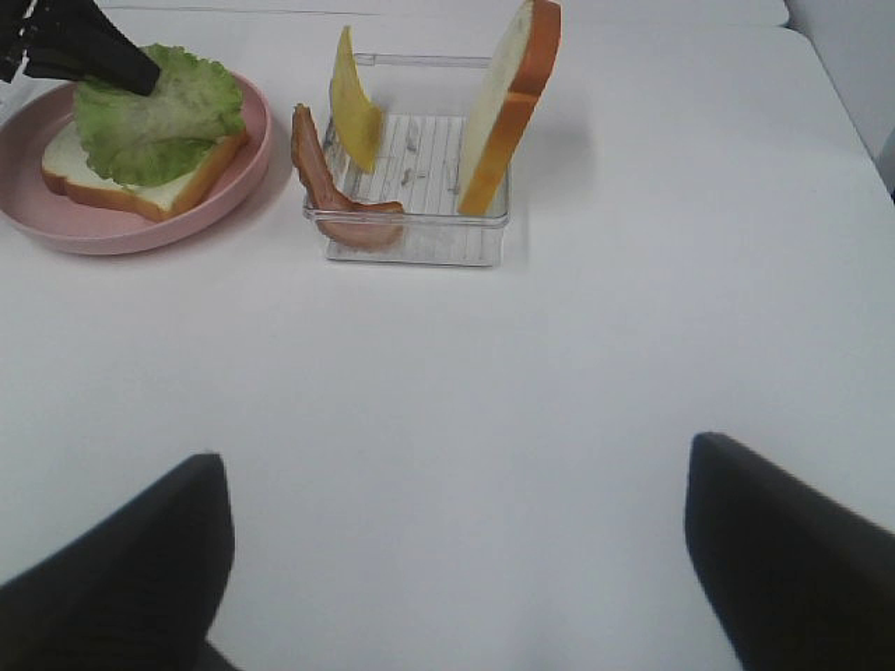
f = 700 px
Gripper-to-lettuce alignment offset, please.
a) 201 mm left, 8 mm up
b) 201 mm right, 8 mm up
a)
